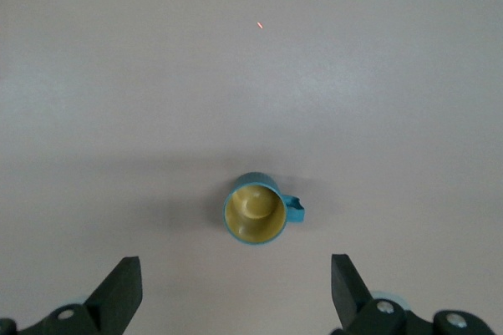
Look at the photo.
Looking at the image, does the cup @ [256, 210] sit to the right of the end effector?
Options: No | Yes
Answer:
Yes
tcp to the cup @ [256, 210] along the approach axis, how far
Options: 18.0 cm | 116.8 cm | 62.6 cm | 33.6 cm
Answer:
33.6 cm
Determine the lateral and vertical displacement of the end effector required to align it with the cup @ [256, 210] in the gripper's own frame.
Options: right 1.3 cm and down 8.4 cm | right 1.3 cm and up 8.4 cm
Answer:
right 1.3 cm and down 8.4 cm
